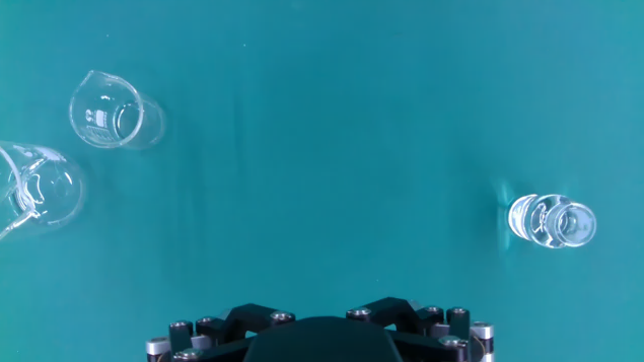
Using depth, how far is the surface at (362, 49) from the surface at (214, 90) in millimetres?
149

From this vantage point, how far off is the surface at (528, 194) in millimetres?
453

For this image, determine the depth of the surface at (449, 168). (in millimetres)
451

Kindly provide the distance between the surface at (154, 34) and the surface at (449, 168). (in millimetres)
314

